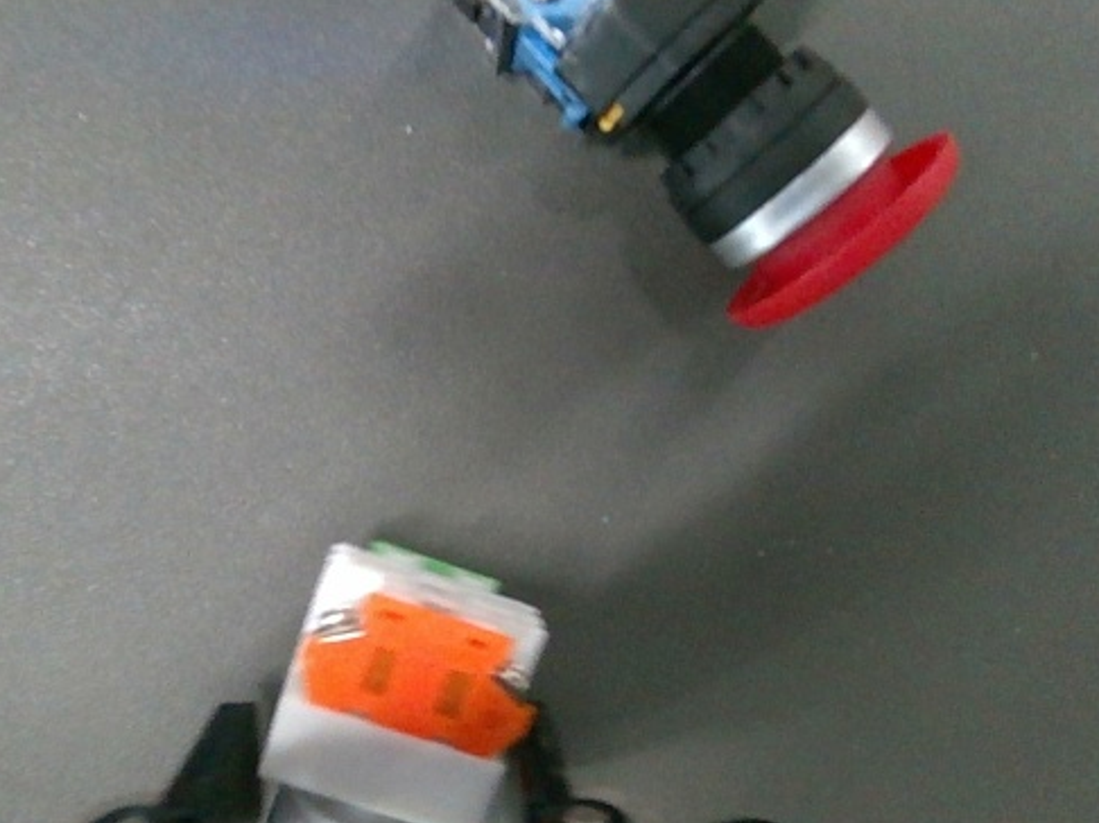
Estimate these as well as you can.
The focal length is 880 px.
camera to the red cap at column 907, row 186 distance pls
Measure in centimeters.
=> 12.5 cm.
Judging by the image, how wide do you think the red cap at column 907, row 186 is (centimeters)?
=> 1.0 cm.
